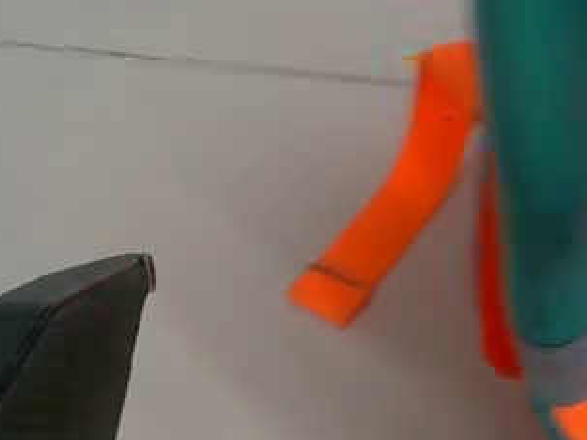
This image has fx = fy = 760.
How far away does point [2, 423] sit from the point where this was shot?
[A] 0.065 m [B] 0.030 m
A
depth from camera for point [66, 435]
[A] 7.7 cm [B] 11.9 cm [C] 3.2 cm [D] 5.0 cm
A
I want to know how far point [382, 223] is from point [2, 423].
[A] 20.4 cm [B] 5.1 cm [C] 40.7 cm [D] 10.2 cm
A
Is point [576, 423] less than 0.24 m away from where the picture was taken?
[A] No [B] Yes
B
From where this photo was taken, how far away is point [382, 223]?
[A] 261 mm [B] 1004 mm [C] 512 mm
A
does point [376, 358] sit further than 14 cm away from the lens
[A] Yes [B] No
A
